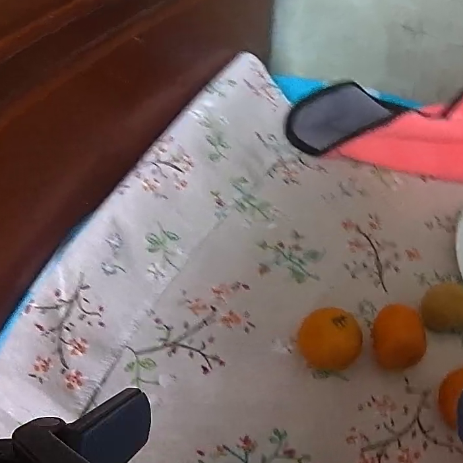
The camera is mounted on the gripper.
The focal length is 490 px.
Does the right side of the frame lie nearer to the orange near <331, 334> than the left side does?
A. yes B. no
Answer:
A. yes
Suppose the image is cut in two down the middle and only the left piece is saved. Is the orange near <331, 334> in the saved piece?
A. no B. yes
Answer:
A. no
